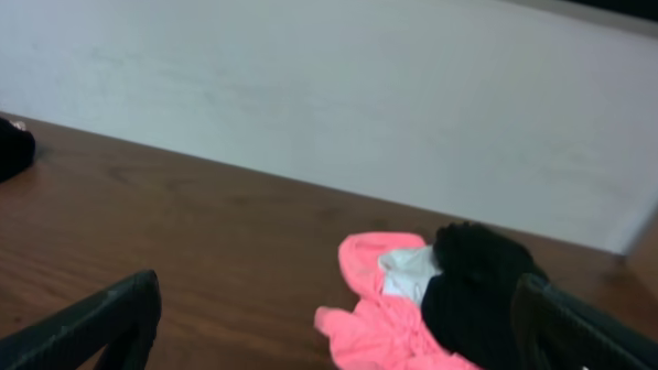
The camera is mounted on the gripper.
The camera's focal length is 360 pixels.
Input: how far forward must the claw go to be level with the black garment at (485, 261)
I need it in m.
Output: 0.249 m
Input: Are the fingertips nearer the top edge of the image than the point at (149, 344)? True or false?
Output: true
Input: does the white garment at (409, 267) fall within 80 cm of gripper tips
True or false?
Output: true
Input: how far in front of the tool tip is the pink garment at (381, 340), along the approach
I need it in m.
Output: 0.178 m
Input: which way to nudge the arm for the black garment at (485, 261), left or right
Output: right
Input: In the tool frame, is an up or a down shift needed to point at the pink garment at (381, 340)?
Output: down
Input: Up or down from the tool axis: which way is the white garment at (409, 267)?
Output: down
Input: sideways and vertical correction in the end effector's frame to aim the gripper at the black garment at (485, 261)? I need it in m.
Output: right: 0.165 m, down: 0.187 m
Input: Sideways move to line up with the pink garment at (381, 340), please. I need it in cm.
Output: right: 4.4 cm
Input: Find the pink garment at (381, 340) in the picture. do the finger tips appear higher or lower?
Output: higher
